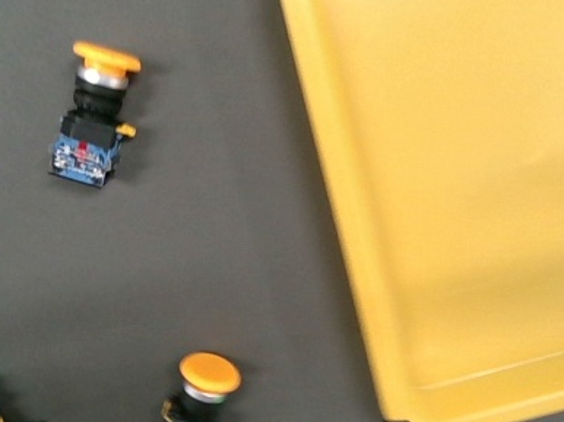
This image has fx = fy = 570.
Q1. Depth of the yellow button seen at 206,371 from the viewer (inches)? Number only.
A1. 14.9

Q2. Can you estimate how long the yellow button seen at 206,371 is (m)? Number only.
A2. 0.042

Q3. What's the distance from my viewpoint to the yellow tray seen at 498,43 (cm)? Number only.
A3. 33.9

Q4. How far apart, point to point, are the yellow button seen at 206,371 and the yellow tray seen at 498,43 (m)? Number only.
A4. 0.276

